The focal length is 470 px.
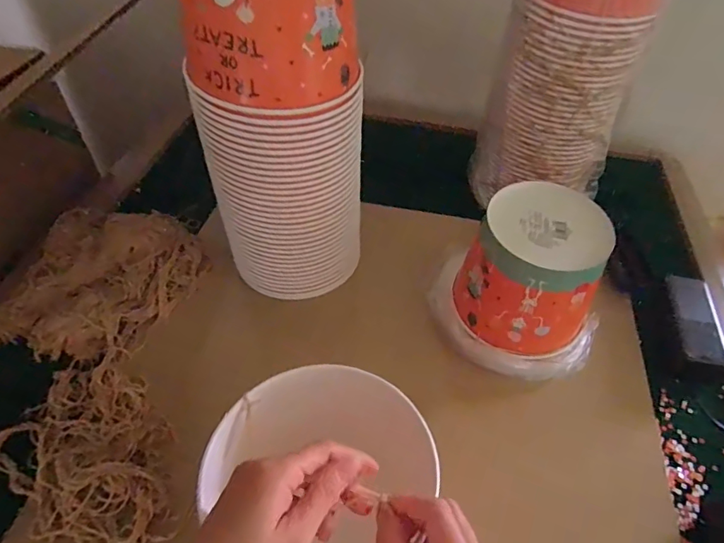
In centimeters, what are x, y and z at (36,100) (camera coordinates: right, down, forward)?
(-44.0, -23.3, 68.8)

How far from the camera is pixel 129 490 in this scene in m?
0.44

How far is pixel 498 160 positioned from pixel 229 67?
40.3 cm

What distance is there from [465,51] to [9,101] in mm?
708

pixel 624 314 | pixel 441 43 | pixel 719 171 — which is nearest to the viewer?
pixel 624 314

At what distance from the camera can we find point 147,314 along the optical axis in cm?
57.9

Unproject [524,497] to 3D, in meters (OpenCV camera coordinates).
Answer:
(0.150, 0.208, 0.423)

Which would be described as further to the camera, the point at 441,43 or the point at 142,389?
the point at 441,43

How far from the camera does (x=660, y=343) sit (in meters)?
0.55

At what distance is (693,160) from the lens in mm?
1269

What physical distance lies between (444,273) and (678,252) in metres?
0.33

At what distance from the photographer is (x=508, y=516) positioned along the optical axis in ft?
1.37

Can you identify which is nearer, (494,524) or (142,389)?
(494,524)

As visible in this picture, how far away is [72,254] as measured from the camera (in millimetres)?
596

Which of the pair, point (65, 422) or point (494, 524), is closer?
point (494, 524)

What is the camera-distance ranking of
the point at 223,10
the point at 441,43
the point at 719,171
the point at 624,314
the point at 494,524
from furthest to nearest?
the point at 719,171 > the point at 441,43 > the point at 624,314 > the point at 494,524 > the point at 223,10

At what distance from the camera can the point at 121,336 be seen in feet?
1.84

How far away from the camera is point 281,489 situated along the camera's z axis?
0.26m

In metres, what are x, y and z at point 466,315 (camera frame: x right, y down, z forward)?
(0.121, 0.050, 0.536)

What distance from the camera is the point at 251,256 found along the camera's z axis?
576 mm

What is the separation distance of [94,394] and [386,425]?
0.31 metres

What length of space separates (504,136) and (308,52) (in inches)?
12.93

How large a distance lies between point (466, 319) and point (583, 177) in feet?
0.95
